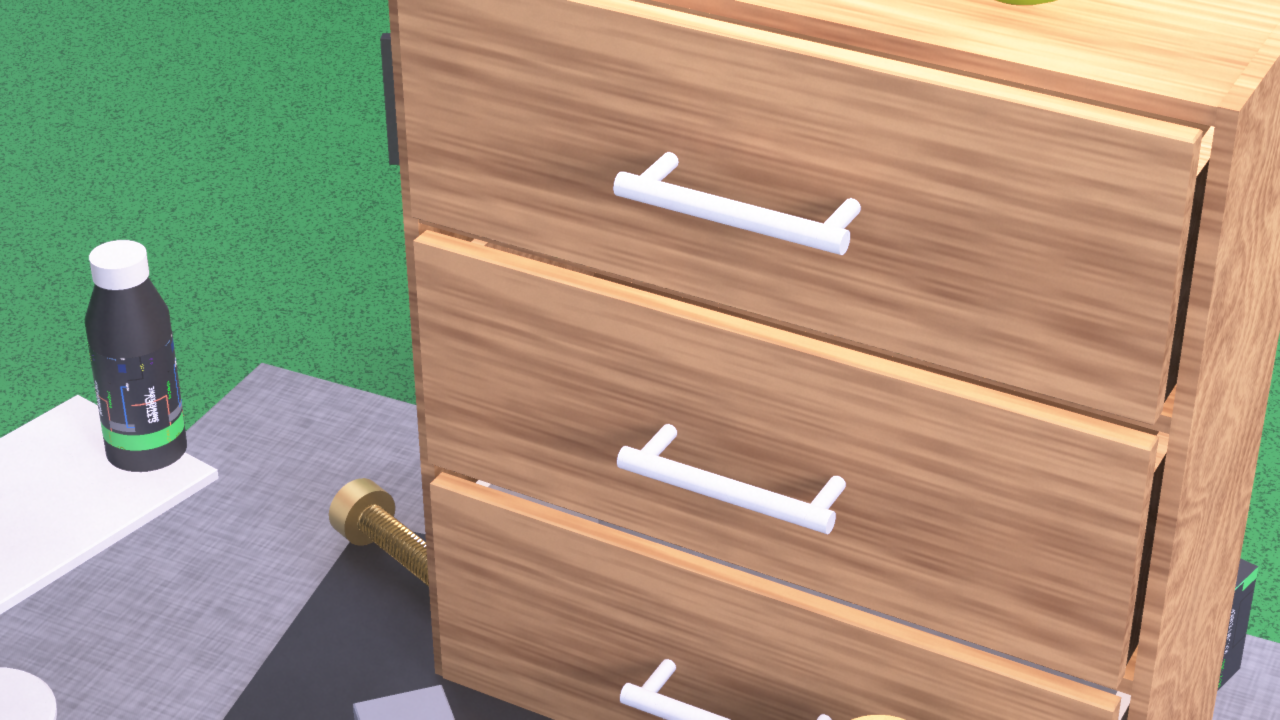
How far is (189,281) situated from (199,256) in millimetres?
62

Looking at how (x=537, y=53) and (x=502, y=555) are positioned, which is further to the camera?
(x=502, y=555)

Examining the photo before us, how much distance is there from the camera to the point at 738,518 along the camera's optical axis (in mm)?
1151

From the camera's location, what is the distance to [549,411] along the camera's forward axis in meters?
1.18

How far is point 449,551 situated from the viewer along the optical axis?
1268mm

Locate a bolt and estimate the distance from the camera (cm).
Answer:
(377, 524), 142.0 cm

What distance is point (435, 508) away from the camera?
125.6 cm

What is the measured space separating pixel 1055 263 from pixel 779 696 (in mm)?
317

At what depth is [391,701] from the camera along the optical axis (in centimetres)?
125.0

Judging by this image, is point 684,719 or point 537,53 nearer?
point 537,53

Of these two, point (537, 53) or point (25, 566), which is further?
point (25, 566)

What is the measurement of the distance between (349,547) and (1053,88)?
2.090 ft

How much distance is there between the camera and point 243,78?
3.47 metres

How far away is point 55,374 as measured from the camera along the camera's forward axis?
2808 mm

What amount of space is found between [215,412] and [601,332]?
513mm

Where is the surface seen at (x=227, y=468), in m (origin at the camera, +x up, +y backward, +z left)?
(-0.071, -1.517, 0.268)

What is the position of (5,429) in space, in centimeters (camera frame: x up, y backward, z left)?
(-8.1, -271.2, 73.8)

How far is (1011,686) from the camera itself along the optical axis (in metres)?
1.12
